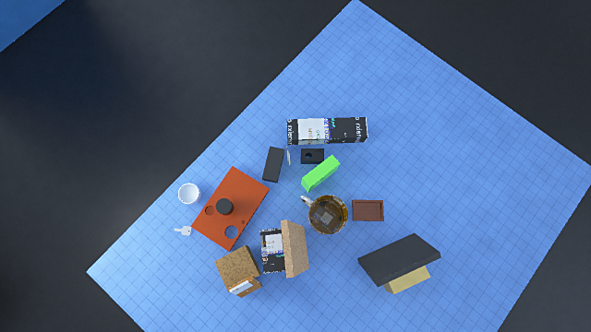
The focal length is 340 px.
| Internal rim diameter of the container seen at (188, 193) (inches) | 2.1 |
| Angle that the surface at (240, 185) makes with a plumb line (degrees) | 90 |
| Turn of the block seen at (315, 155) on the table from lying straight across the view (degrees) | 1 |
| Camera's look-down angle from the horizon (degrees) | 75 |
